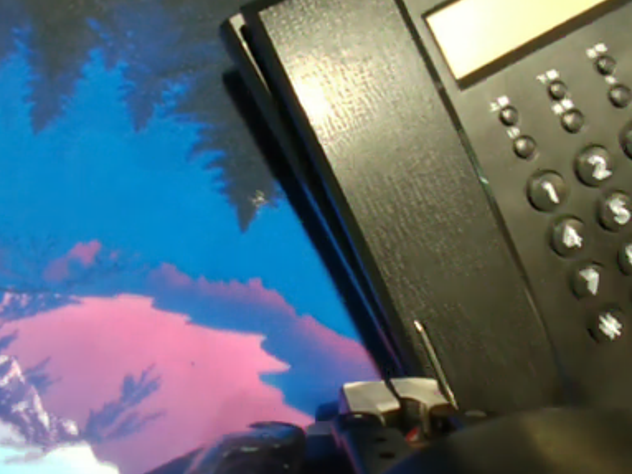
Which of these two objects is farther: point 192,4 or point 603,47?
point 192,4

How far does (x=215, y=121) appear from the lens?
31.3cm

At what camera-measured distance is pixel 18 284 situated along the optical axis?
0.988 feet

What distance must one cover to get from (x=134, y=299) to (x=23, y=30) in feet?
0.403

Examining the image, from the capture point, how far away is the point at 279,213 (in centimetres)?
31.3

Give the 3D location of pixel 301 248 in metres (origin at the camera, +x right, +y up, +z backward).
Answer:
(-0.006, -0.005, -0.313)

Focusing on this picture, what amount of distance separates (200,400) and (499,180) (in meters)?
0.146

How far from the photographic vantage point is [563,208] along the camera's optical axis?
0.265m

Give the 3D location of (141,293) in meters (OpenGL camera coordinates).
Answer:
(-0.073, -0.023, -0.306)

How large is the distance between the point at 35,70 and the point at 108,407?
0.144 m

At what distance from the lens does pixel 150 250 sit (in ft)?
1.009

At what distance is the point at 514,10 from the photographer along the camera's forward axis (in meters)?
0.265

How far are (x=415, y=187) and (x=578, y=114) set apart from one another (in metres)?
0.062

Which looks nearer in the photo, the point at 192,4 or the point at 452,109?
the point at 452,109

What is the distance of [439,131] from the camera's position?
26.0 cm

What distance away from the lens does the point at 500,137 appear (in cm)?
26.3

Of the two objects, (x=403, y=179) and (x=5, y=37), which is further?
(x=5, y=37)

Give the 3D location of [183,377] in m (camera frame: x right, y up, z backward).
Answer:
(-0.054, -0.058, -0.305)

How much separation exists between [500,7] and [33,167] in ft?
0.632

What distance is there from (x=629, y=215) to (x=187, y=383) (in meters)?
0.178

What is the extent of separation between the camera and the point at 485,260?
261 mm
